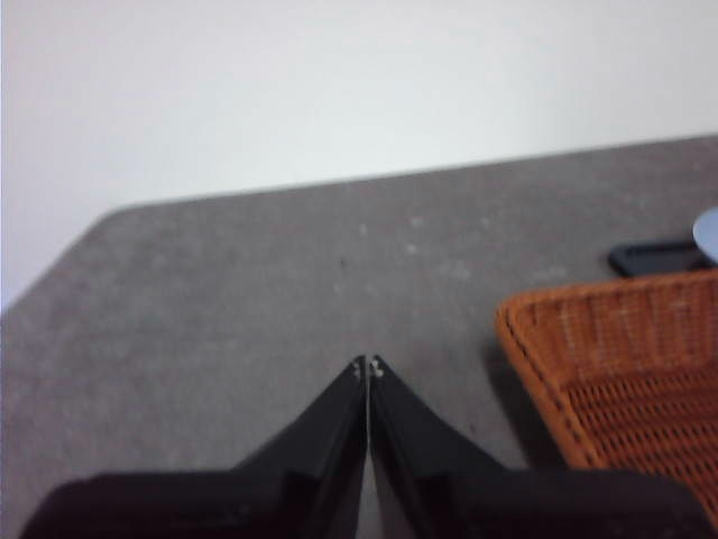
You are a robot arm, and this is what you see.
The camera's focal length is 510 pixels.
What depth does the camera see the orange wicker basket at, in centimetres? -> 33.6
